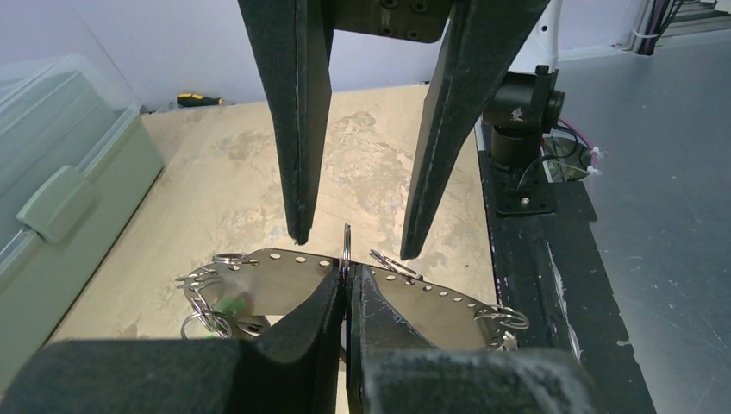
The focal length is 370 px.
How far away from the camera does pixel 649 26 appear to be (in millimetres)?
606

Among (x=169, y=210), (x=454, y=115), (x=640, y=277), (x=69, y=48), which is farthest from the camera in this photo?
(x=69, y=48)

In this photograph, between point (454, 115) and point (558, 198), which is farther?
point (558, 198)

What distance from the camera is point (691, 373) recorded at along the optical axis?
0.316 m

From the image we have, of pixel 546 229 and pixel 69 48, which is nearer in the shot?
pixel 546 229

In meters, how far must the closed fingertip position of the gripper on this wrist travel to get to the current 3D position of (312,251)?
0.347

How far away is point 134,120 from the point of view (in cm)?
58.3

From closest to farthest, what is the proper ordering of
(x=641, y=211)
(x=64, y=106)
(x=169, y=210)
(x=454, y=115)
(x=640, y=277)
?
(x=454, y=115) → (x=640, y=277) → (x=641, y=211) → (x=64, y=106) → (x=169, y=210)

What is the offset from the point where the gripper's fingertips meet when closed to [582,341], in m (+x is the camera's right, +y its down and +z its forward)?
(0.208, 0.100, 0.199)

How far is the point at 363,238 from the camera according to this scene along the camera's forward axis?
0.484m

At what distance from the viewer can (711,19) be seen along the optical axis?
66.1 cm

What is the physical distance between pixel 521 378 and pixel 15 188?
59.3 centimetres

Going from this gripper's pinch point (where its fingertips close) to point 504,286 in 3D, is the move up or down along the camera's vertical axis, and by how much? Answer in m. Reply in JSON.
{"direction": "down", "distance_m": 0.059}

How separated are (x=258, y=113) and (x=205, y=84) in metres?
0.183

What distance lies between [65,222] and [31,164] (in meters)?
0.080

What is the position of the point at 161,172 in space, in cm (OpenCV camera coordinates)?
(-37.6, -6.7, 66.0)

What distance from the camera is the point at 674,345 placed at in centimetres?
33.2

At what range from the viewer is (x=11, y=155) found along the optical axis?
0.434 meters

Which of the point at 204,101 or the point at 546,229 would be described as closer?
the point at 546,229

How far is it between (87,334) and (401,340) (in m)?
0.542

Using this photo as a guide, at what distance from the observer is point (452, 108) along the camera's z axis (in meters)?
0.090

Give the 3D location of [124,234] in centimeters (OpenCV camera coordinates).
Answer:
(-38.3, 3.7, 57.0)

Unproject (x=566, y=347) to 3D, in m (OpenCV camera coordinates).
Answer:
(0.185, 0.130, 0.348)

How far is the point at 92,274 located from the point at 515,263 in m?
0.571

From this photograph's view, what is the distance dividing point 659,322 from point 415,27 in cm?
37.8

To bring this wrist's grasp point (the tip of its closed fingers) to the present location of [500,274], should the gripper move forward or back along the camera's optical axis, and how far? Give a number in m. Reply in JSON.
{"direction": "forward", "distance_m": 0.265}

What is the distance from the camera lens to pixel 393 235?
0.478 metres
